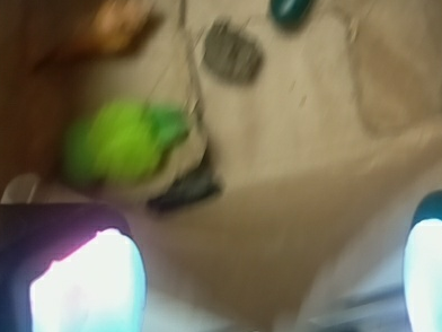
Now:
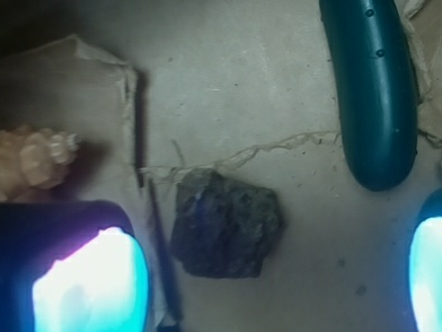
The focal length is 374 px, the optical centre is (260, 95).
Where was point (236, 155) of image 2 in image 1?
[237, 22]
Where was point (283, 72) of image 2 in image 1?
out of view
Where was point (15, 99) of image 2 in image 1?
out of view
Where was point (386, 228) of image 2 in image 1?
[317, 63]
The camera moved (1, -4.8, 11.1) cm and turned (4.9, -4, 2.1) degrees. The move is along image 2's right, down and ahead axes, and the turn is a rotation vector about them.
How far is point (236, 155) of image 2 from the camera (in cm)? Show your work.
Same point in image 1: (237, 22)
Lens distortion: small
Corrected for the turn = (237, 22) rotated by (-4.9, 4, -2.1) degrees = (261, 55)
Parallax in y = 55 - 155 = -100 px
Pixels from centre = 55 - 95 = -40 px
Depth = (focal length · move down - pixels from centre · move ahead) / parallax = (374 · (-4.8) - (-40) · 11.1) / (-100) = (-1795.2 - (-444)) / (-100) = -1351.2 / (-100) = 13.5 cm
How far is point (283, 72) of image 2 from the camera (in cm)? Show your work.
Same point in image 1: out of view, so can't triangulate
Depth ≈ 13.4 cm
